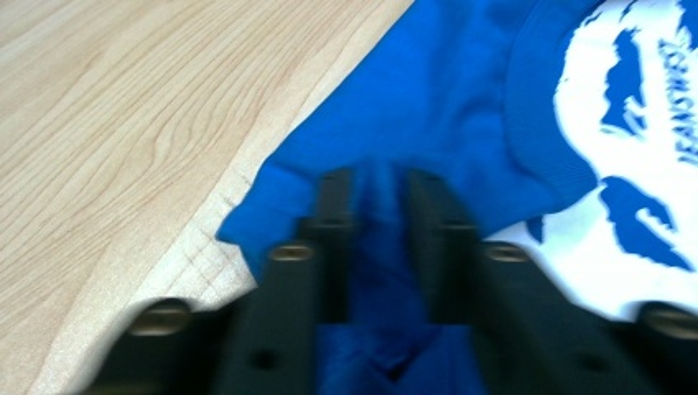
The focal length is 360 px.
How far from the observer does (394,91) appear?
0.437 feet

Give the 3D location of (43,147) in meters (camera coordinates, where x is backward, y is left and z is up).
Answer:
(-0.158, 0.136, 0.023)

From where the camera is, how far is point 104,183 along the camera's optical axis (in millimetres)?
145

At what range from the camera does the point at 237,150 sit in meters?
0.143

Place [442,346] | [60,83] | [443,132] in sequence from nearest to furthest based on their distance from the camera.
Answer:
[442,346]
[443,132]
[60,83]

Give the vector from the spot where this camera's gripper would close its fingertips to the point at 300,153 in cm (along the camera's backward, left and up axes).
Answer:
(-1.0, 2.6, 2.3)

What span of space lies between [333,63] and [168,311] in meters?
0.125

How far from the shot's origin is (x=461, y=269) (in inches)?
3.10

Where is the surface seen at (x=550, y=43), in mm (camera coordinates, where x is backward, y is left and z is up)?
(-141, -80, 61)

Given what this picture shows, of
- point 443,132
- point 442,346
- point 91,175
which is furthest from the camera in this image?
point 91,175

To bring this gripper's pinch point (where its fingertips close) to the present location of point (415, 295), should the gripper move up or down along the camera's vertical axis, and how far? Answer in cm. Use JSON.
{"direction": "down", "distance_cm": 1.8}

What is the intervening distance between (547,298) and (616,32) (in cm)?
13.8

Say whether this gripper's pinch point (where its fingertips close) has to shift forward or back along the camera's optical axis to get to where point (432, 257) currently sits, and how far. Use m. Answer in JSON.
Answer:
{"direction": "back", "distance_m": 0.035}

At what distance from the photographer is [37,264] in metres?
0.133

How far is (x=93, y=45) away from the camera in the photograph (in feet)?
0.603

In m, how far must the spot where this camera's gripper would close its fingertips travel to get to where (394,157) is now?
0.022

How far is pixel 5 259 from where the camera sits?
136 mm

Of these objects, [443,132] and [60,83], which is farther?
[60,83]

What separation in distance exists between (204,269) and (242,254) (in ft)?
0.063

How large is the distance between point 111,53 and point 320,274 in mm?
180

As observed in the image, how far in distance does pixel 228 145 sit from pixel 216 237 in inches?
1.55

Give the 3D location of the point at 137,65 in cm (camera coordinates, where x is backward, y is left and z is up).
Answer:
(-17.3, 10.3, 6.5)

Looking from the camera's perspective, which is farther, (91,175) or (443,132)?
(91,175)

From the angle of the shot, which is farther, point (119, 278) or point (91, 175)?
point (91, 175)

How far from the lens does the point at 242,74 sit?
0.527ft

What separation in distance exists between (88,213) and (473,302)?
0.478 ft

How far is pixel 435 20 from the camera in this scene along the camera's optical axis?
0.149 m
